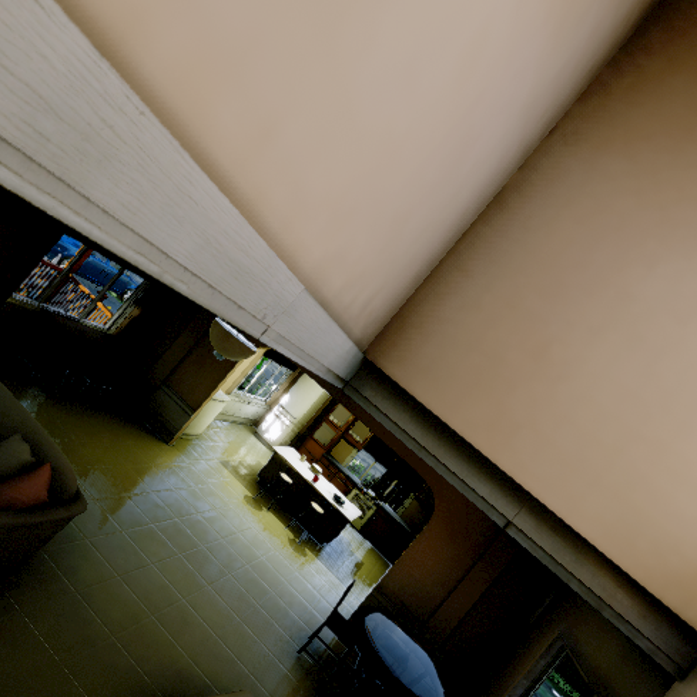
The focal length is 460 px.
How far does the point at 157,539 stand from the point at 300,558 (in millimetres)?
2842

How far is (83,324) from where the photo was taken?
7402 millimetres

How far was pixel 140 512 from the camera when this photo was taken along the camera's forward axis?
547 centimetres

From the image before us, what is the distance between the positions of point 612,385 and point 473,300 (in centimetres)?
72

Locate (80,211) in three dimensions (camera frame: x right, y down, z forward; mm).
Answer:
(-385, -195, 704)

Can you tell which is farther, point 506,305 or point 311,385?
point 311,385

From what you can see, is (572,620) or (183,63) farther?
(572,620)

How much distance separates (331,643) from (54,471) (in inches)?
164

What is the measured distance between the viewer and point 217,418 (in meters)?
10.8

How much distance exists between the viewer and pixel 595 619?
4572 mm

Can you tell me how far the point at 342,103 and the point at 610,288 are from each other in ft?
5.23

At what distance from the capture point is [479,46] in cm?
127

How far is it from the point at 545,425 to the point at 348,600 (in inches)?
257

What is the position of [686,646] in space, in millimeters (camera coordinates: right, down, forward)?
(1388, 1225, 1703)

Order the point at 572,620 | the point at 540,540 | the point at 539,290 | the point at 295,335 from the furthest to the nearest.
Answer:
the point at 572,620, the point at 539,290, the point at 540,540, the point at 295,335

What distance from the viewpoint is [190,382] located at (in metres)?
7.88

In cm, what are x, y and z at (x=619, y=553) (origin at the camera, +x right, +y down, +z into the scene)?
(112, 85, 177)

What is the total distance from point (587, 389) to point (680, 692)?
1246 mm

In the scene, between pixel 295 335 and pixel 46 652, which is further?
pixel 46 652

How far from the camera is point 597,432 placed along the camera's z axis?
74.5 inches

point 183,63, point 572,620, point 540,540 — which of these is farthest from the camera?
point 572,620

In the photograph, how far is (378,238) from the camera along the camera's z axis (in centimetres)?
155

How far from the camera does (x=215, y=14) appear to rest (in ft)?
2.26
